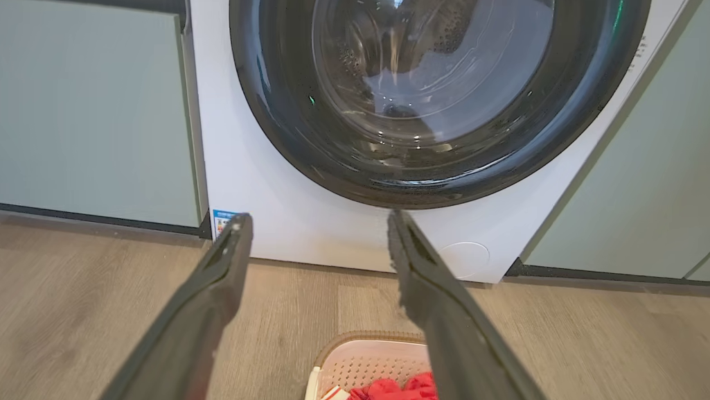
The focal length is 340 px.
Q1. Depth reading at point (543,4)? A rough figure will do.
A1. ~403 mm.

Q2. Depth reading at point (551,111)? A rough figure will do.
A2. ~467 mm.

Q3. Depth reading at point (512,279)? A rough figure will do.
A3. ~819 mm.

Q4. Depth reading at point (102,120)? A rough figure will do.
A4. ~480 mm.

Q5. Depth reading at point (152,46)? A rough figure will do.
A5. ~412 mm.

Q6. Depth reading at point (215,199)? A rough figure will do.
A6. ~578 mm.

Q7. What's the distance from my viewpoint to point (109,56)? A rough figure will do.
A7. ~418 mm.

